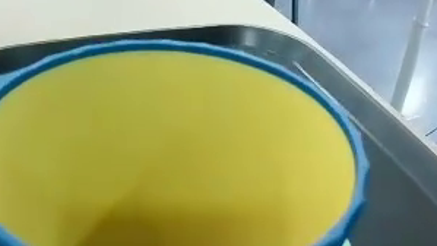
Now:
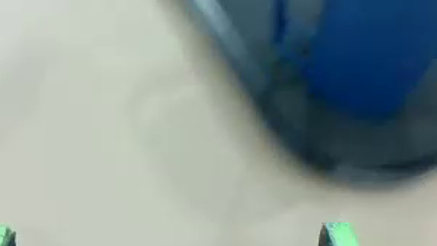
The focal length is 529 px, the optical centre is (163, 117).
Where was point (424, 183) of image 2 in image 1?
out of view
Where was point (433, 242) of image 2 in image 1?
out of view
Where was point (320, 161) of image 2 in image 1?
out of view
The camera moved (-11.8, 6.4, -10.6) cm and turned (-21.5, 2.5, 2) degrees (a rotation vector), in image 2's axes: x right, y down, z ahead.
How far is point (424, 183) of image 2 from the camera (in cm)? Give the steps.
In image 1: out of view, so can't triangulate
Depth by eye ≈ 25.9 cm
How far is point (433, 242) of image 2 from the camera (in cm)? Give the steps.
In image 1: out of view, so can't triangulate
Depth by eye ≈ 24.0 cm
